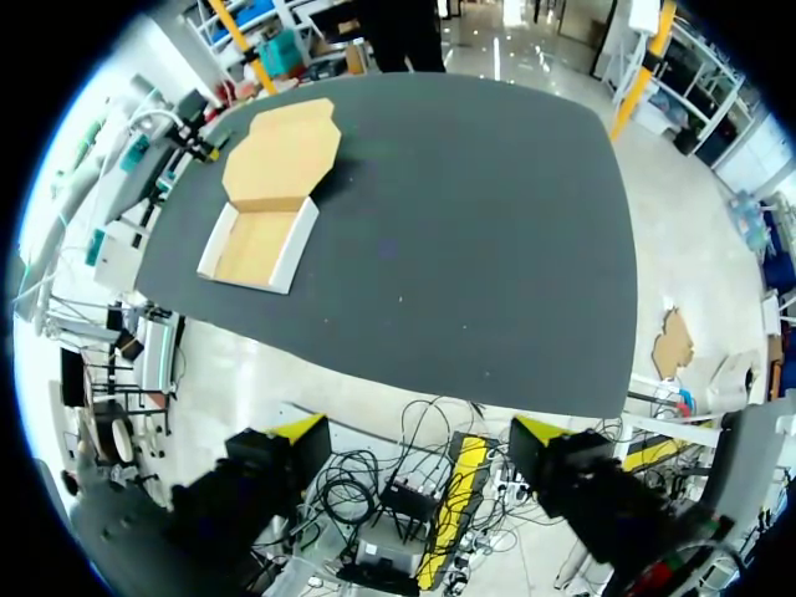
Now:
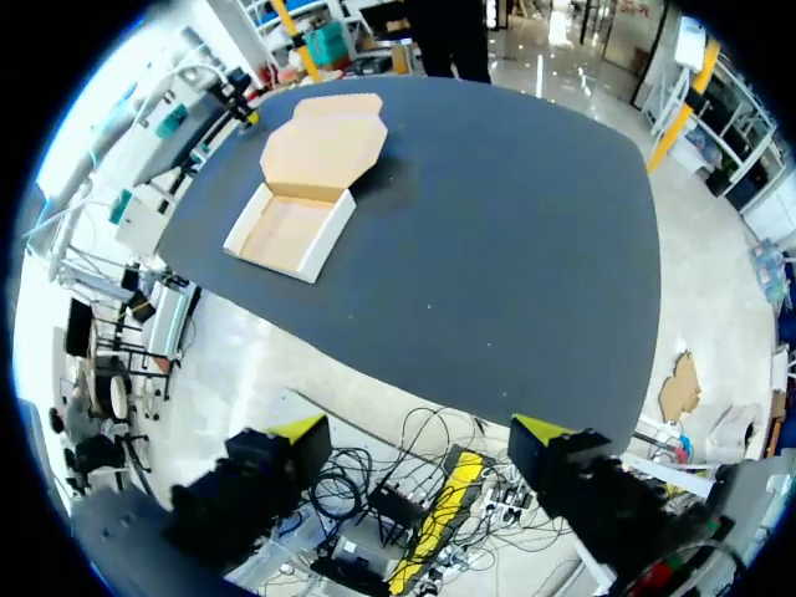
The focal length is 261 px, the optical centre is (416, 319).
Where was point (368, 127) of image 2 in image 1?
[322, 132]
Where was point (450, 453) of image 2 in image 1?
[453, 440]
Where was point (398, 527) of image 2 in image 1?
[415, 522]
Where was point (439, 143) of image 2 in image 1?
[394, 137]
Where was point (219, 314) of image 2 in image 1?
[206, 339]
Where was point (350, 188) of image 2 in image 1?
[310, 195]
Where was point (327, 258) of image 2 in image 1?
[297, 267]
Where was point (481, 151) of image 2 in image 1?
[437, 139]
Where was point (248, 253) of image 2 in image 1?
[221, 274]
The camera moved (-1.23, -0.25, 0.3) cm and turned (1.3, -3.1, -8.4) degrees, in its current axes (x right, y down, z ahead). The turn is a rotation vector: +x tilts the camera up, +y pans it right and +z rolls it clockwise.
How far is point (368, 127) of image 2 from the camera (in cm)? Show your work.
Same point in image 1: (322, 132)
Lens distortion: too large to triangulate
Estimated depth: about 31.2 cm
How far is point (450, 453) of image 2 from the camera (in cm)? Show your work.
Same point in image 1: (453, 440)
Lens distortion: too large to triangulate
Estimated depth: about 93.0 cm
